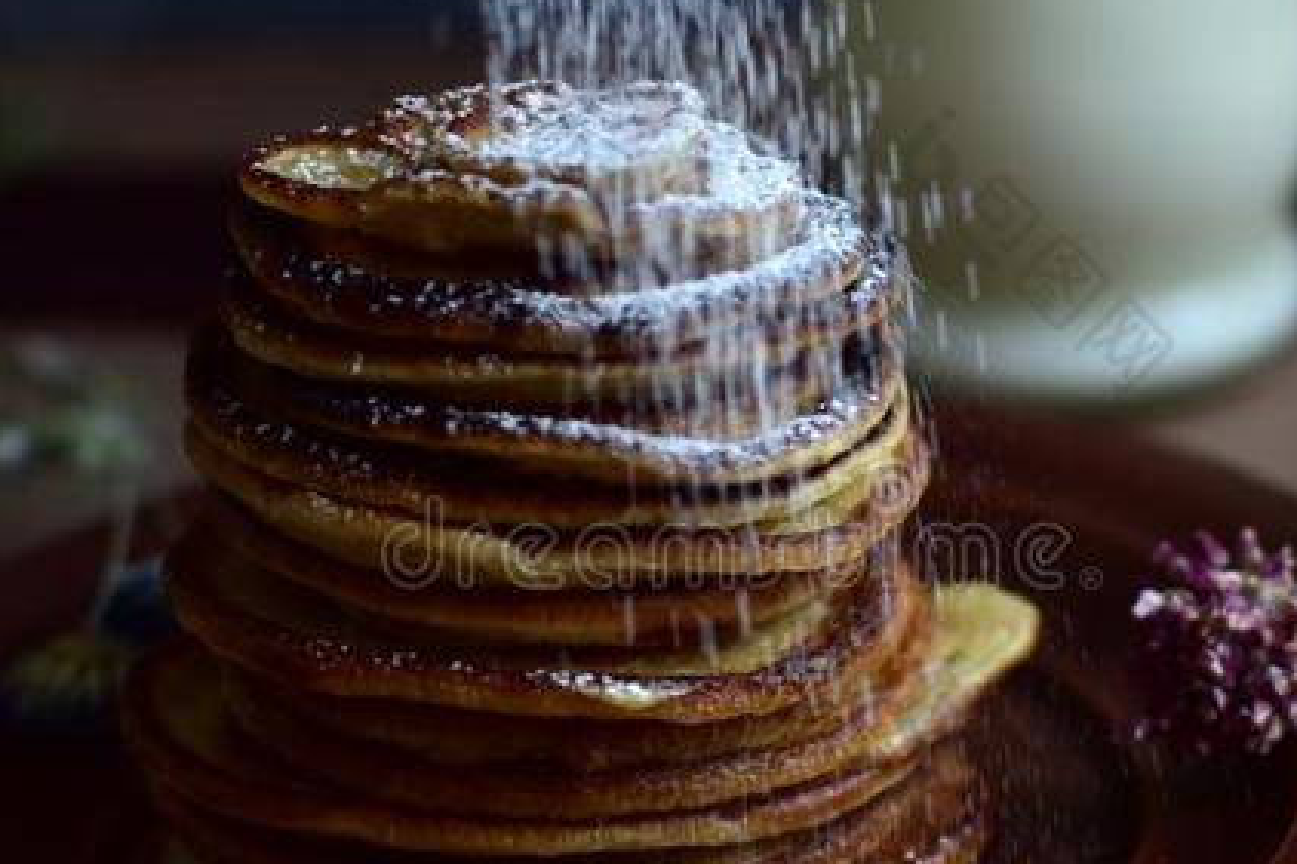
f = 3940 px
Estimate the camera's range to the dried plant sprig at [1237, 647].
502 millimetres

